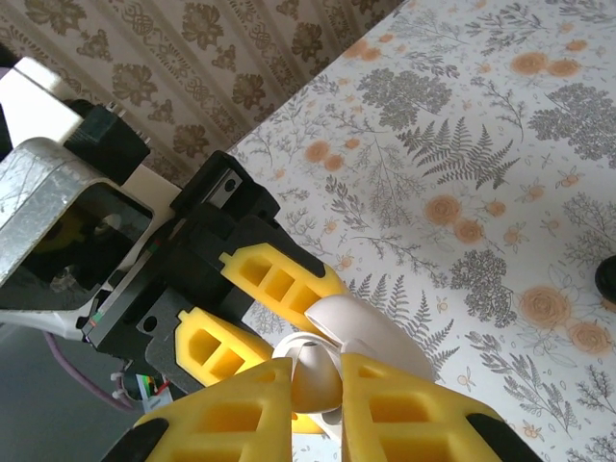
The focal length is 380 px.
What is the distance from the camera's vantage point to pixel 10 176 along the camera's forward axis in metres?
0.092

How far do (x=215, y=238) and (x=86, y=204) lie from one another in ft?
0.161

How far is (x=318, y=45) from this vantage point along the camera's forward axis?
709 millimetres

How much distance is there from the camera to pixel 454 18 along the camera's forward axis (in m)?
0.584

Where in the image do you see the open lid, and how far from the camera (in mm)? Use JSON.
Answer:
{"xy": [375, 332], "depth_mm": 111}

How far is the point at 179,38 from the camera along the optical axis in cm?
58.1

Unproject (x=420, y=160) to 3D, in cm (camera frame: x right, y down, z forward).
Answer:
(14.2, -9.2, 48.9)

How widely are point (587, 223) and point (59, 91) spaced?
44.0cm

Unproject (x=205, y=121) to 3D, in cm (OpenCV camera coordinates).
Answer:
(-19.3, -20.0, 68.8)

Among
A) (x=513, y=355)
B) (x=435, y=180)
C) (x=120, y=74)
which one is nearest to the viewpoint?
(x=513, y=355)

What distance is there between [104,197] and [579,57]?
1.870ft

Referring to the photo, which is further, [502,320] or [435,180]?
[435,180]

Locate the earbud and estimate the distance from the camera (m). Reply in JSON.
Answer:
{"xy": [313, 371], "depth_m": 0.089}

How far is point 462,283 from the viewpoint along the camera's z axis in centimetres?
39.6

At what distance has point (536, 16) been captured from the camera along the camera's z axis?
51.9 centimetres

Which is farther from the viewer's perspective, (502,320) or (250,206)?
(502,320)

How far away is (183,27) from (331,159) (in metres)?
0.310

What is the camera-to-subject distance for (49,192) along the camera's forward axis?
3.56 inches

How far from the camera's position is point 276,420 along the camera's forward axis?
0.063 m
